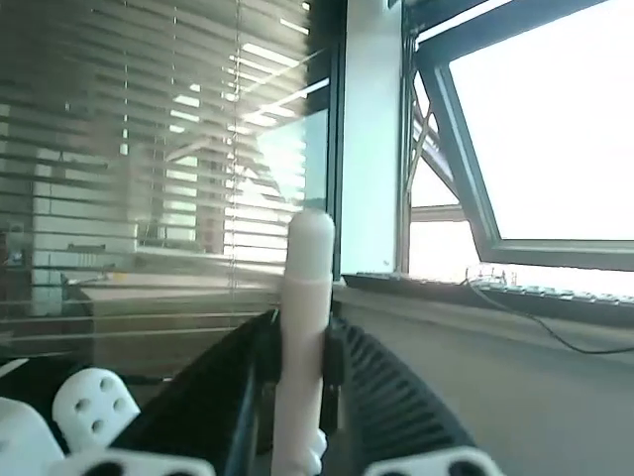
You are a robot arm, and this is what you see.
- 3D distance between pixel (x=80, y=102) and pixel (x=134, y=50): 0.111 meters
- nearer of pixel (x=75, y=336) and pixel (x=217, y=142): Pixel (x=75, y=336)
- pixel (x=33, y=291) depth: 0.570 meters
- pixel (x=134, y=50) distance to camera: 0.640 meters
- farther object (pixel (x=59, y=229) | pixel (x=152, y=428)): Pixel (x=59, y=229)
